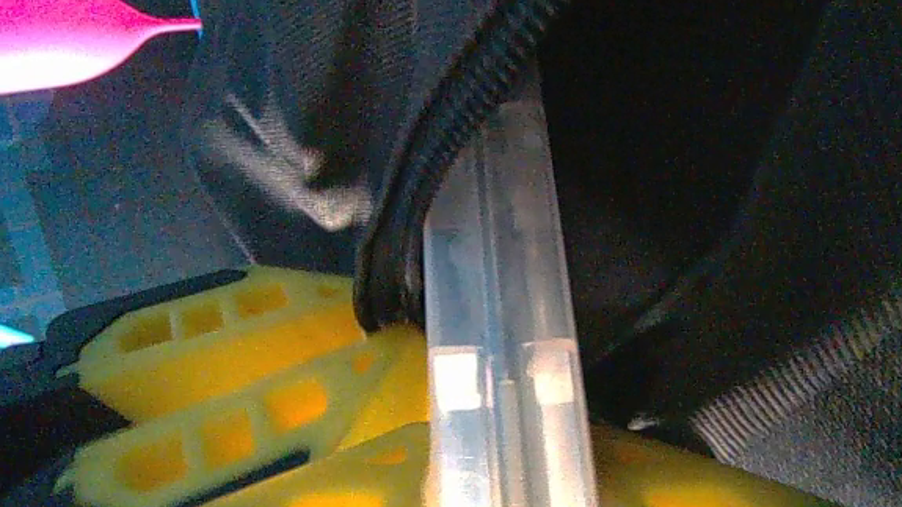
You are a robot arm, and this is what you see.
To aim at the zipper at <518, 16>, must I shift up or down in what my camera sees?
up
